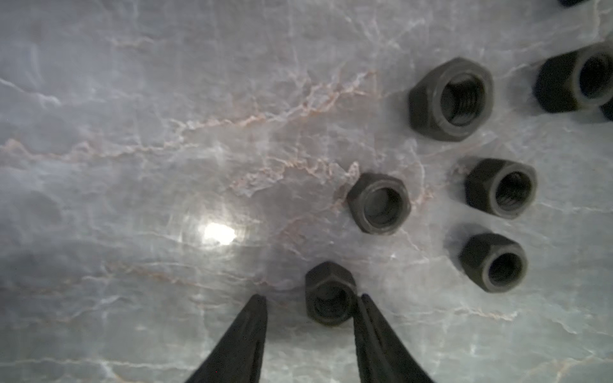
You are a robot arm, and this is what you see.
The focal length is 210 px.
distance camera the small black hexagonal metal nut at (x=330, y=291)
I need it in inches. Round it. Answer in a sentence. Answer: From the viewpoint of this photo, the small black hexagonal metal nut at (x=330, y=291) is 4 inches away.
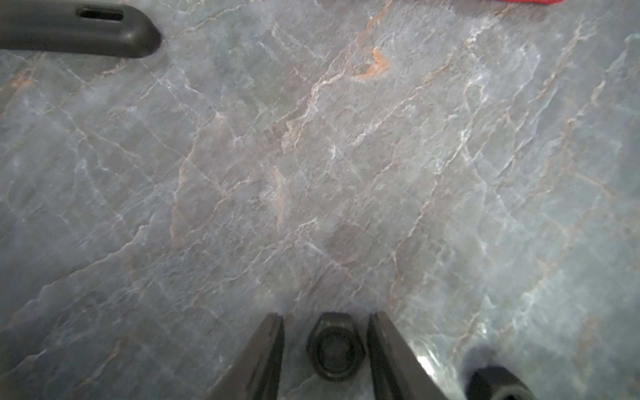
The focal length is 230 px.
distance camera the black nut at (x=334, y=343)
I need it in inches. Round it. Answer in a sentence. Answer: From the viewpoint of this photo, the black nut at (x=334, y=343) is 4 inches away.
